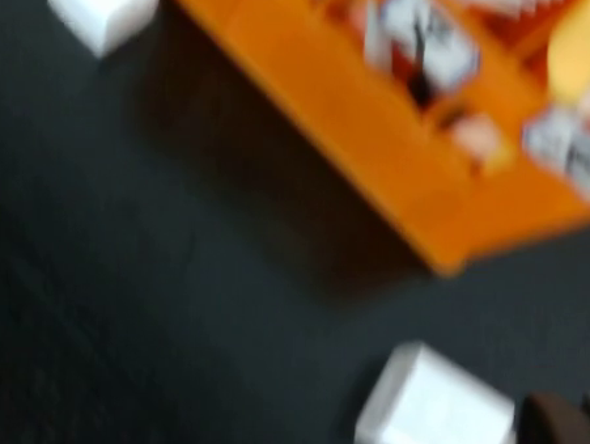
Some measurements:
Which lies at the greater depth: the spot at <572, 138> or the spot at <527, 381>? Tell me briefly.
The spot at <527, 381>.
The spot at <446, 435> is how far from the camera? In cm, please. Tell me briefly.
Looks like 34.3 cm.
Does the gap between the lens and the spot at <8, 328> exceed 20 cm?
yes
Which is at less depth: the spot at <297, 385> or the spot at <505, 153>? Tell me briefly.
Closer: the spot at <505, 153>
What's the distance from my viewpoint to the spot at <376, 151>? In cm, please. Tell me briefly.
It's roughly 36.1 cm from the lens.
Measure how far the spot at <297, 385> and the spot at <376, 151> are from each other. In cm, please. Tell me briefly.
Straight line: 11.1 cm.
